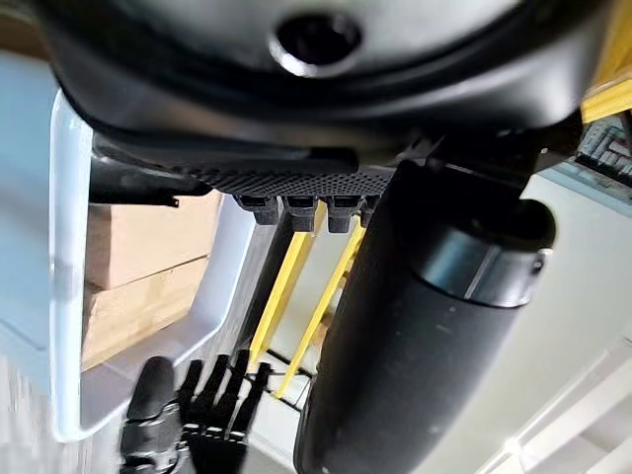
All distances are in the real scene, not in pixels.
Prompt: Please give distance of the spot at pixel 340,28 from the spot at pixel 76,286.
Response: around 421 millimetres

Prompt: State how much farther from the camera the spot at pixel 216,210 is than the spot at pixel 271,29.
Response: around 613 millimetres

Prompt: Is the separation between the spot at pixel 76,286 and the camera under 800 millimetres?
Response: yes

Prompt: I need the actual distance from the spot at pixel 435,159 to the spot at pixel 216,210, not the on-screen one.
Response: around 656 millimetres

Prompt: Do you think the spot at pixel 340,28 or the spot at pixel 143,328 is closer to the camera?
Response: the spot at pixel 340,28

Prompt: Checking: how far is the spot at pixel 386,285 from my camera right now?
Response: around 60 millimetres

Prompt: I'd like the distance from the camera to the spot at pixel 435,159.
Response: around 57 millimetres

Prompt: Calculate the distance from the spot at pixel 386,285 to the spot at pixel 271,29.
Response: around 46 millimetres

